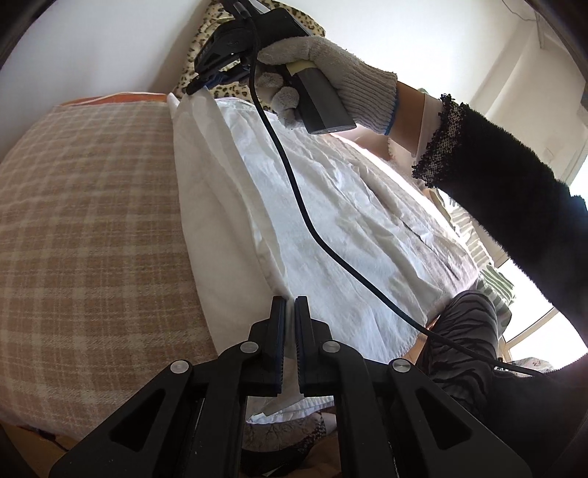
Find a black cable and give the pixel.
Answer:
(301, 206)

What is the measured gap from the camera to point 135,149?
9.63 inches

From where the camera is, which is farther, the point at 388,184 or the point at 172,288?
the point at 388,184

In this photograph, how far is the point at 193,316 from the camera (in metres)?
0.154

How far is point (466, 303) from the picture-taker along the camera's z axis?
30.9 centimetres

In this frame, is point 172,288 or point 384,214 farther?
point 384,214

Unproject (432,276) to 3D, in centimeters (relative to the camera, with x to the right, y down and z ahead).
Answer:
(26.2, 6.2, 35.6)

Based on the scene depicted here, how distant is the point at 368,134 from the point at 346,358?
3.266 ft

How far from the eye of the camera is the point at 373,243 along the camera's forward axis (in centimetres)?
31.7

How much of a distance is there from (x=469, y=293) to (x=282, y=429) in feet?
1.461

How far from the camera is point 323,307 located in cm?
20.5

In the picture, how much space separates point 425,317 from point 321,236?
184mm

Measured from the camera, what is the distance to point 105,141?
232 mm

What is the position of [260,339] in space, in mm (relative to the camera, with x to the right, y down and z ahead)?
(-11, 38, 83)

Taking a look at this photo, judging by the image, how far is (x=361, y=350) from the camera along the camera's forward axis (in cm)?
18.6

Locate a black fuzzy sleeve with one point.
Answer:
(507, 191)

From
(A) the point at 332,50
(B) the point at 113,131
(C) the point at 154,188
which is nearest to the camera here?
(A) the point at 332,50

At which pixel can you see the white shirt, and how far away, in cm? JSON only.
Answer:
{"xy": [331, 228], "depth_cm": 30.0}

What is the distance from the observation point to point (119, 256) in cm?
15.3

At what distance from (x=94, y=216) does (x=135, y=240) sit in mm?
60
